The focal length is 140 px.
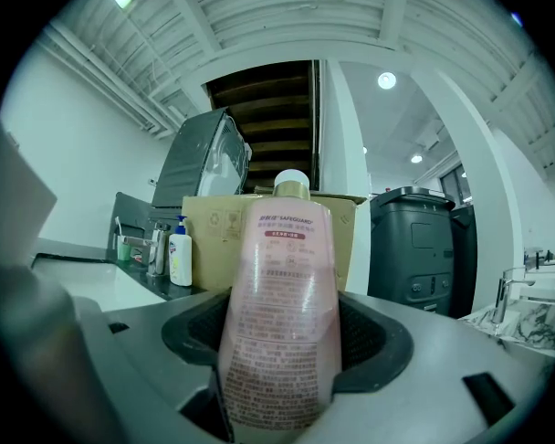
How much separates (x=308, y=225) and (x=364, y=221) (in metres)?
0.495

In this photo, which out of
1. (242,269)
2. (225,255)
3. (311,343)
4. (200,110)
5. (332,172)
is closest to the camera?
(311,343)

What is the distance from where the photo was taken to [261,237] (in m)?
0.091

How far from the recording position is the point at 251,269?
0.277 feet

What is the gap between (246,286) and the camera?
80 mm

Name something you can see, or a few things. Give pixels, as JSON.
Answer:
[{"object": "rounded white cap", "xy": [292, 182]}]

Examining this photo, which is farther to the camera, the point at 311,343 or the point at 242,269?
the point at 242,269

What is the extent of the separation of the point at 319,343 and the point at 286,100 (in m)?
1.957

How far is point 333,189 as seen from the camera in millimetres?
834

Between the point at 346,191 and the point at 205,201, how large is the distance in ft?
1.737

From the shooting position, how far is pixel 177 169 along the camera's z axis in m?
0.829

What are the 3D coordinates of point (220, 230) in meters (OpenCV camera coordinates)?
(-0.150, 0.023, 0.348)

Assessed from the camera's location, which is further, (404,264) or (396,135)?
(396,135)

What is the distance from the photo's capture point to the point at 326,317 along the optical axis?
0.235ft

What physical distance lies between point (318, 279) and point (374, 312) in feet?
0.127

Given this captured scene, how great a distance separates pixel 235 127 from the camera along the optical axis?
1034 millimetres

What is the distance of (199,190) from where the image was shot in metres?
0.779

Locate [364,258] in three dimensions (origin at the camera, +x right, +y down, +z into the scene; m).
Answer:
(0.324, 0.135, 0.451)
